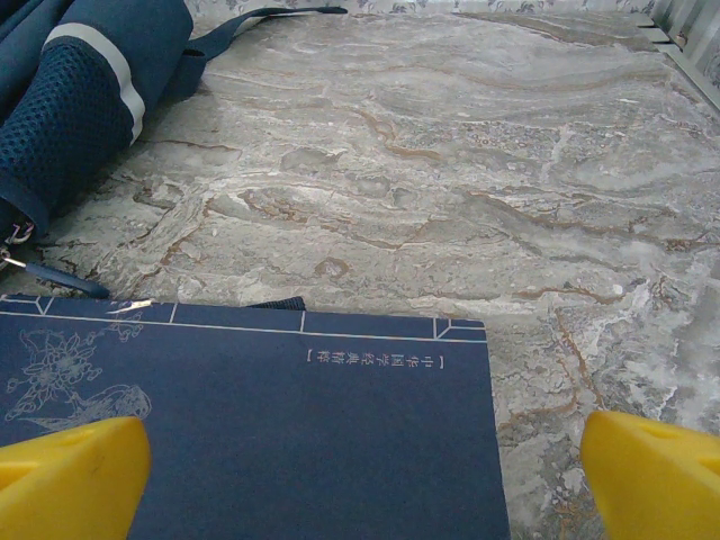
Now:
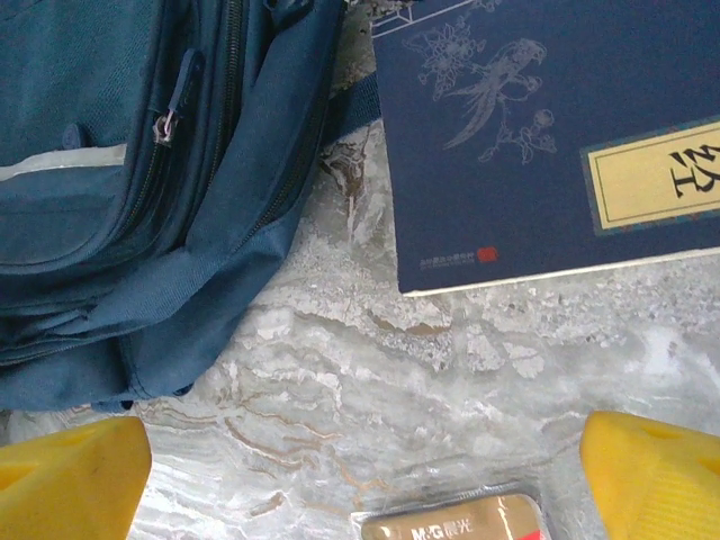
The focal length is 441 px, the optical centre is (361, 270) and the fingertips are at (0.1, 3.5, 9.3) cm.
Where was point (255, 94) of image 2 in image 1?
out of view
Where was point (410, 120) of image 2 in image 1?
out of view
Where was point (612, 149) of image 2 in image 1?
out of view
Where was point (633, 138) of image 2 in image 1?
out of view
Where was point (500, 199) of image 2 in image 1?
out of view
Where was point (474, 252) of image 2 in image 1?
out of view
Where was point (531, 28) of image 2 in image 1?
[151, 378]
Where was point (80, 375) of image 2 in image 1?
out of view
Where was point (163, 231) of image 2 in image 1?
out of view
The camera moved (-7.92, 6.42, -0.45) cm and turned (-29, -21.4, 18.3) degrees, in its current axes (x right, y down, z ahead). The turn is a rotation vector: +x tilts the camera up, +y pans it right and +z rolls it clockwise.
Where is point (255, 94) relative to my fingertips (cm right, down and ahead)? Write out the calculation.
Match in image 1: out of view, so can't triangulate
Estimated depth ≈ 18.0 cm
Right of the camera = (x - centre x) * depth / focal length = (255 - 361) * 18.0 / 441 = -4.3 cm
Down from the camera = (y - centre y) * depth / focal length = (94 - 270) * 18.0 / 441 = -7.2 cm
From the fingertips = (right, down, depth) - fingertips = (-4.3, -7.2, 18.0) - (0.1, 3.5, 9.3) = (-4.4, -10.7, 8.7) cm
Between the fingers? no
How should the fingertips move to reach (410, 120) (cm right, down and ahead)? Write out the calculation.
Match in image 1: out of view, so can't triangulate
Estimated depth ≈ 19.6 cm
Right of the camera = (x - centre x) * depth / focal length = (410 - 361) * 19.6 / 441 = 2.2 cm
Down from the camera = (y - centre y) * depth / focal length = (120 - 270) * 19.6 / 441 = -6.7 cm
From the fingertips = (right, down, depth) - fingertips = (2.2, -6.7, 19.6) - (0.1, 3.5, 9.3) = (2.1, -10.2, 10.3) cm
Between the fingers? no
